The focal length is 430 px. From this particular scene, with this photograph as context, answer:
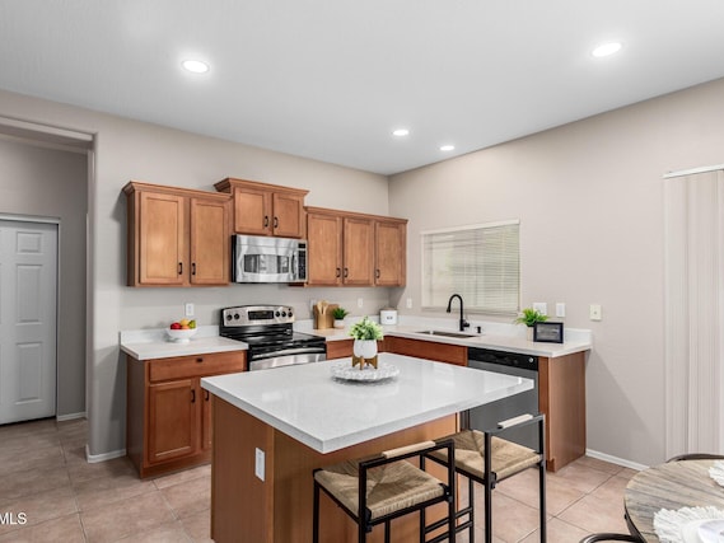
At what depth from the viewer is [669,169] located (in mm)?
3208

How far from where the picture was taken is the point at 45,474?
3060mm

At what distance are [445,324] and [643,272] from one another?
6.51ft

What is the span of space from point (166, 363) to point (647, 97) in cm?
401

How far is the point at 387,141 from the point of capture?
420 cm

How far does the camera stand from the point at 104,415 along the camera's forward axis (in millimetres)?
3380

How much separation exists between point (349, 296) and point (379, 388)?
305 centimetres

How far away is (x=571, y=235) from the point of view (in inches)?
148

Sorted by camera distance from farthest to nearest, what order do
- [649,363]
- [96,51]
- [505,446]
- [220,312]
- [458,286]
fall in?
[458,286], [220,312], [649,363], [96,51], [505,446]

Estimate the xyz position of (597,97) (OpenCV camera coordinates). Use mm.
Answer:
(1717, -1275, 3246)

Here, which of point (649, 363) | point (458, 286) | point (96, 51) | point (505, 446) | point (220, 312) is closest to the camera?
point (505, 446)

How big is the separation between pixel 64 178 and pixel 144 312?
195cm

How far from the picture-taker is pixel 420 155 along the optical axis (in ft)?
15.3

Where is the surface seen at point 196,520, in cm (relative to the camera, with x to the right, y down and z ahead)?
(-98, 148, 252)

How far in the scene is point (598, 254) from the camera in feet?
11.8

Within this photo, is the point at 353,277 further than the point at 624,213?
Yes

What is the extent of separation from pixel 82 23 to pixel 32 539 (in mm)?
2797

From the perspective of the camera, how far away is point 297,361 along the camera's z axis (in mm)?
3691

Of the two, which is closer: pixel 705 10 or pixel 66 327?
pixel 705 10

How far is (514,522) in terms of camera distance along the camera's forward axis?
2.58 m

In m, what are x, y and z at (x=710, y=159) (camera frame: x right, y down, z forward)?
(2.35, -0.76, 3.03)

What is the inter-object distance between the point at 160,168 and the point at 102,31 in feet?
4.95

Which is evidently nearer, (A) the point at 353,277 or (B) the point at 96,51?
(B) the point at 96,51
